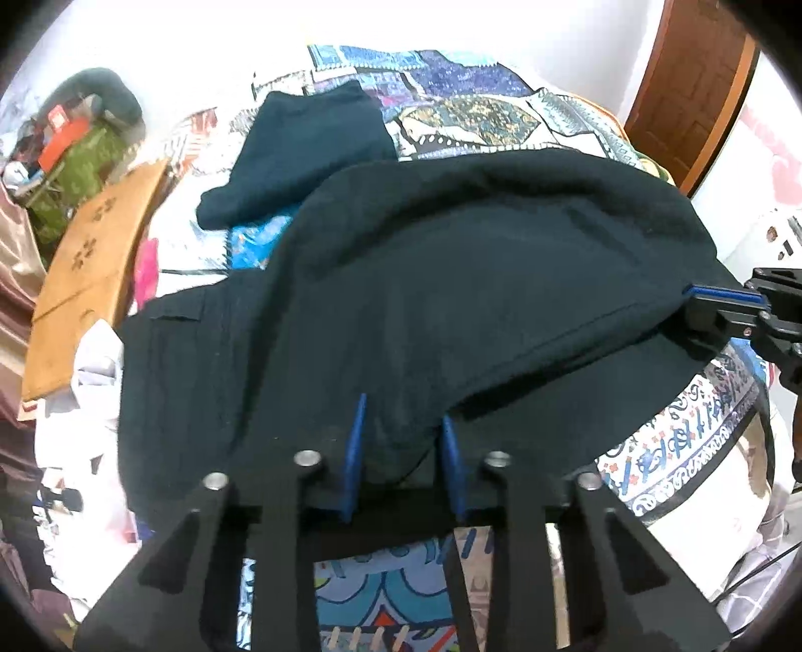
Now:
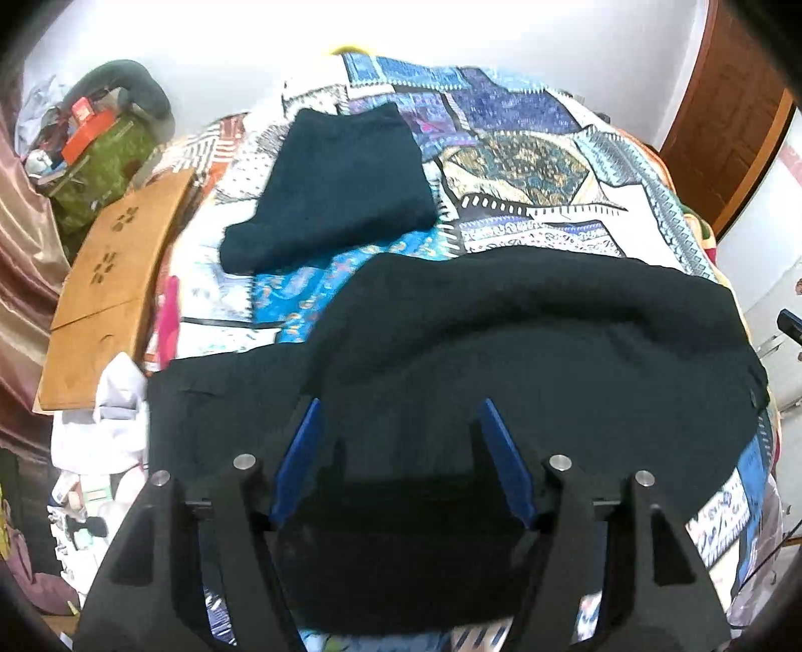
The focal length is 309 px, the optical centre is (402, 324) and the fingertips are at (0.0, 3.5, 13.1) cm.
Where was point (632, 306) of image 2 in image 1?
[580, 183]
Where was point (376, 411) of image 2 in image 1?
[344, 301]
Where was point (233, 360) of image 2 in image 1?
[208, 289]
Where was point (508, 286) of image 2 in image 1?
[458, 171]
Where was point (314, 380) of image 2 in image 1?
[283, 282]
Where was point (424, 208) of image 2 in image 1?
[383, 148]
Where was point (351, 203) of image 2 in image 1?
[316, 155]
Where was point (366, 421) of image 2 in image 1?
[335, 313]
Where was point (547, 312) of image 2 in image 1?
[499, 191]
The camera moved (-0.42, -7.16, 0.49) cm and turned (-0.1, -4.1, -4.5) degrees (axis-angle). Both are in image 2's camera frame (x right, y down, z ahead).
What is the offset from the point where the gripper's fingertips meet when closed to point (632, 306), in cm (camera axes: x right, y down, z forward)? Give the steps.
Same point in image 1: (580, 183)
Lens distortion: too large to triangulate
Estimated depth ≈ 15.3 cm
Right of the camera ≈ 14.4 cm
Down from the camera ≈ -1.1 cm
Offset = (right, down, depth) - fingertips = (14.4, -1.1, 15.3) - (0.0, 3.5, 13.1) = (14.4, -4.6, 2.2) cm
Between the fingers? no
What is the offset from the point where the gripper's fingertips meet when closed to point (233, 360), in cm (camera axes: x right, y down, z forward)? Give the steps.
Same point in image 1: (208, 289)
Lens distortion: too large to triangulate
Estimated depth ≈ 22.4 cm
Right of the camera ≈ -13.8 cm
Down from the camera ≈ 2.9 cm
Offset = (right, down, depth) - fingertips = (-13.8, 2.9, 22.4) - (0.0, 3.5, 13.1) = (-13.8, -0.6, 9.3) cm
Between the fingers? no
